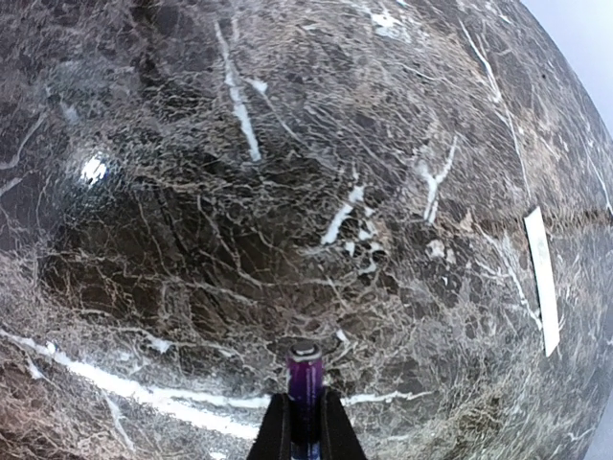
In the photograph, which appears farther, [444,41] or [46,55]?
[444,41]

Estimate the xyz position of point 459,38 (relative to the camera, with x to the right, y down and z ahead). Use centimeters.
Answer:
(13.5, -16.2, 22.2)

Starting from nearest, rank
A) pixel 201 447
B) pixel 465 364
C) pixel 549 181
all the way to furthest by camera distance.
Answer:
pixel 201 447 < pixel 465 364 < pixel 549 181

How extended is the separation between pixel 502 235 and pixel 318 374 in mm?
209

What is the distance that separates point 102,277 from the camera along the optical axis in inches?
5.22

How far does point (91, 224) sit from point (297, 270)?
10.4 cm

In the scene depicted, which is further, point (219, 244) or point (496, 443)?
point (496, 443)

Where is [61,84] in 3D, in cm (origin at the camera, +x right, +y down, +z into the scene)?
(-12.0, -7.4, 12.6)

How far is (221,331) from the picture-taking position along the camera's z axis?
0.495ft

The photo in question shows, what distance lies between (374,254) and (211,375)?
10.8 cm

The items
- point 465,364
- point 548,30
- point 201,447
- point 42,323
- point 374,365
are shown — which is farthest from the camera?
point 548,30

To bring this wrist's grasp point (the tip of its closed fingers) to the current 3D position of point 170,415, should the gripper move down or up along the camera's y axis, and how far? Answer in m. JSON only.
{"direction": "down", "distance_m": 0.038}

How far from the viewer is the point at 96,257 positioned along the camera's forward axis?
0.13 m

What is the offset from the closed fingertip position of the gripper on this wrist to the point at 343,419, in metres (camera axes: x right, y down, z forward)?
(0.009, -0.006, -0.018)

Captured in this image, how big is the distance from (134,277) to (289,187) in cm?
8.8

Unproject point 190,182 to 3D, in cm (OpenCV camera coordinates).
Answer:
(-5.1, -2.3, 14.9)

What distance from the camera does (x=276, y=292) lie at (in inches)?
6.34

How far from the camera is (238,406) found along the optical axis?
0.497 ft

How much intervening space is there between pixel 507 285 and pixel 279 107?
0.22 m

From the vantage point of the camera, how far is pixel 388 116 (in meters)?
0.19

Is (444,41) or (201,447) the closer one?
(201,447)

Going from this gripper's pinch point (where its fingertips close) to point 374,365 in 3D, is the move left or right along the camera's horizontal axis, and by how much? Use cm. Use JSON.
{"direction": "right", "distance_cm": 4.3}

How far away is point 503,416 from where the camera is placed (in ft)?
0.74

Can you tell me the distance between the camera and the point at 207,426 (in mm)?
145

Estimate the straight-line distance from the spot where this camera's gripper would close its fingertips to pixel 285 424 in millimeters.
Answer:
21

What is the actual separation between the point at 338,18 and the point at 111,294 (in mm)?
206

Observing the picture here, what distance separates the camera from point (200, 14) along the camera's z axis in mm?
151
